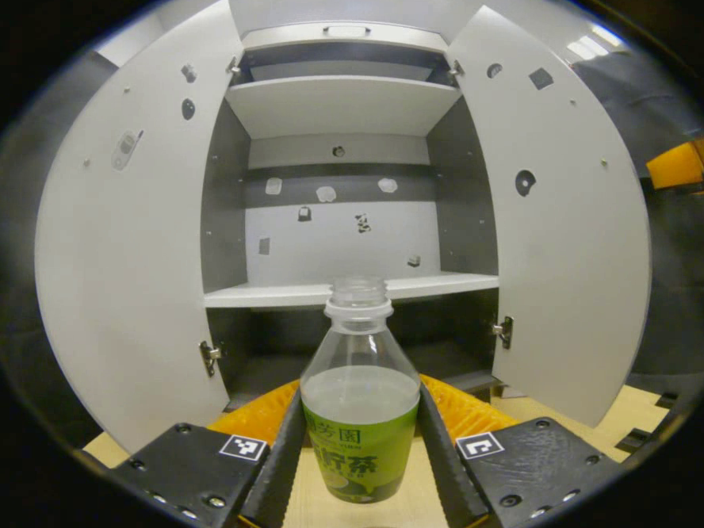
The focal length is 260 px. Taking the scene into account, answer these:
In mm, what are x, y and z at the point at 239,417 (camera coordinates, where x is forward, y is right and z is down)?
(89, -54, 80)

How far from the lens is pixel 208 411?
0.796ft

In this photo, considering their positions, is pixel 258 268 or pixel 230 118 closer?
pixel 230 118

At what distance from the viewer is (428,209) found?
61.9 centimetres

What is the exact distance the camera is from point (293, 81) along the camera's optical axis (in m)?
0.351

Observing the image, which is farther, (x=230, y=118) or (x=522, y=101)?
(x=230, y=118)

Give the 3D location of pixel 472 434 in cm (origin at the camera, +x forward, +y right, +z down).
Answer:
(6.9, 4.6, 7.5)

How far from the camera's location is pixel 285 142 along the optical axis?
572mm

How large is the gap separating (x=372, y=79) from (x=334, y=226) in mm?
388

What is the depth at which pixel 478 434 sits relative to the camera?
63mm

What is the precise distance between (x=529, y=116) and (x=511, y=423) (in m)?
0.381

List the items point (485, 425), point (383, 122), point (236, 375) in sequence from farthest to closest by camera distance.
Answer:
point (383, 122), point (236, 375), point (485, 425)

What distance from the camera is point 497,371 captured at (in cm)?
32.7

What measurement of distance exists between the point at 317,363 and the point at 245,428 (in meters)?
0.051

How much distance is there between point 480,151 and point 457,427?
0.474 m

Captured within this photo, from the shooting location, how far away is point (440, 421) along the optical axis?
82mm

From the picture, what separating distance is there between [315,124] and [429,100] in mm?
280

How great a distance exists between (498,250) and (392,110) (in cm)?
42.7

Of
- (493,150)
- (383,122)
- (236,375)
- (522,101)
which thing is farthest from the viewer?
(383,122)

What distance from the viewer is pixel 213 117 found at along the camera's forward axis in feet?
0.985

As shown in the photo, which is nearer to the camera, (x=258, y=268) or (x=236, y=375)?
(x=236, y=375)

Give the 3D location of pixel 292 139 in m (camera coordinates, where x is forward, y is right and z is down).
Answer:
(0.575, -0.157, -0.366)

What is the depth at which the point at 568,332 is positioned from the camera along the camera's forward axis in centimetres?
20.3
